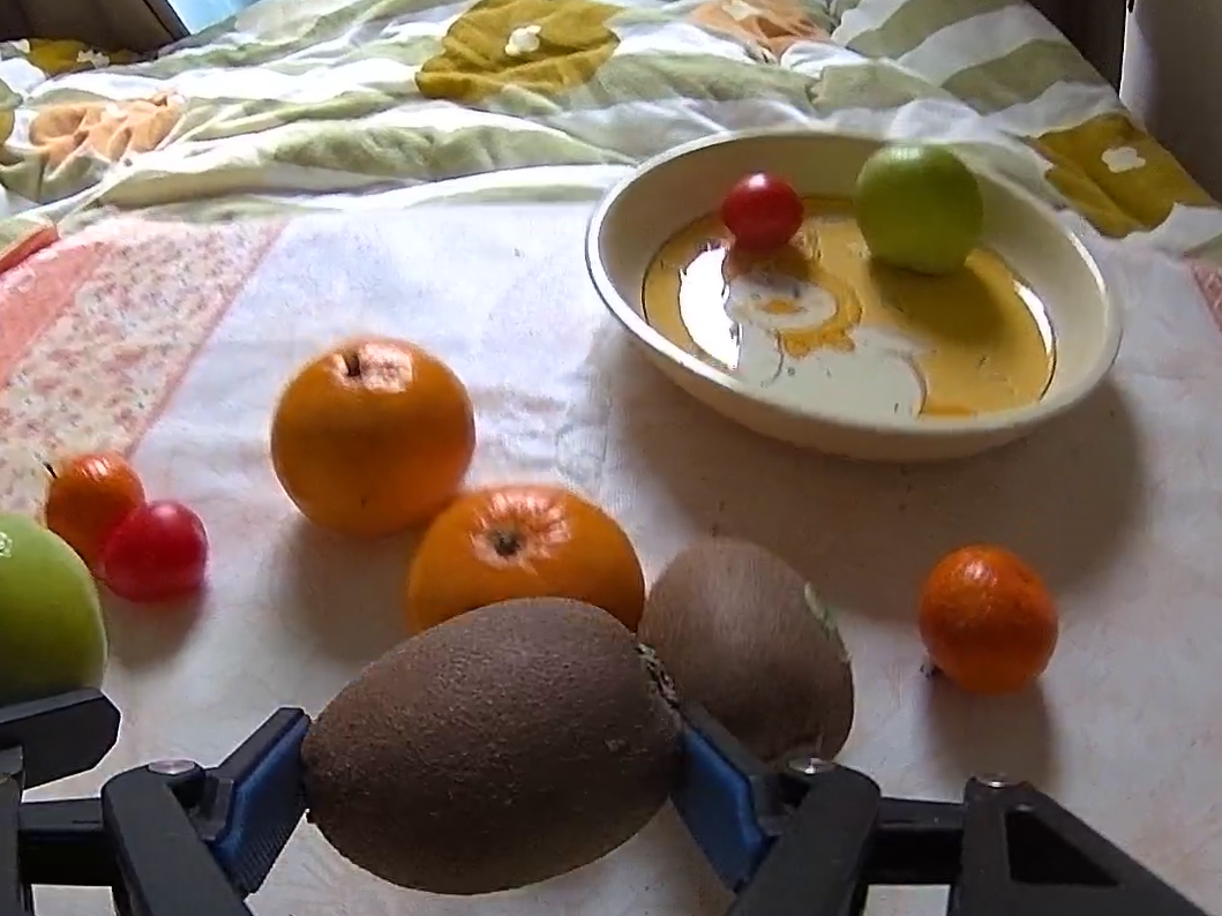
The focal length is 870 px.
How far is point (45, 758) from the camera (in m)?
0.144
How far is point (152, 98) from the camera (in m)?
1.053
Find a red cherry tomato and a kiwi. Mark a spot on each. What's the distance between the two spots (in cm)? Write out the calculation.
Red cherry tomato: at (155, 554), depth ≈ 24.7 cm
Kiwi: at (514, 741), depth ≈ 11.6 cm
Difference across the image ≈ 10.5 cm
Depth difference = 24.7 − 11.6 = 13.1 cm
Distance = √(difference across the image² + depth difference²) = √(10.5² + 13.1²) = 16.8 cm
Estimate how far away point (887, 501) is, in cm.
24.1
